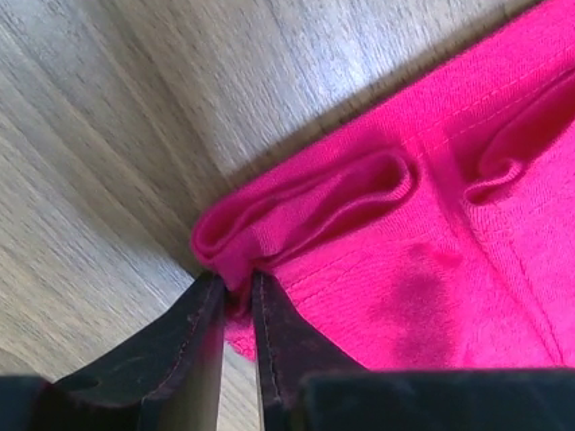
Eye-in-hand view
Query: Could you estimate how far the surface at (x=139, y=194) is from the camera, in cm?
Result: ~13 cm
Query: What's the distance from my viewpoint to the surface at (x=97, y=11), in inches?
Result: ~4 in
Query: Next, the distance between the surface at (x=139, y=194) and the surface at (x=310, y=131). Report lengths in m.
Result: ~0.05 m
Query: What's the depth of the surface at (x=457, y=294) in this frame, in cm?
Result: ~17 cm
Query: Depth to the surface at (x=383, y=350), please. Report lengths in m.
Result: ~0.18 m
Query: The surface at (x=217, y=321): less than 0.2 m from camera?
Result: Yes
